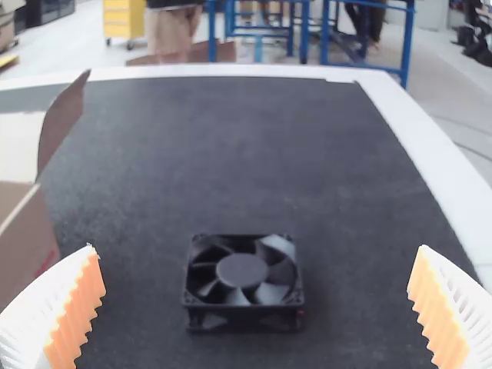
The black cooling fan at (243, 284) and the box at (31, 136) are 27.5 centimeters apart.
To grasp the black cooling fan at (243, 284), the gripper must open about 9.3 centimeters.
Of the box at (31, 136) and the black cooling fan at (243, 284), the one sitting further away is the box.
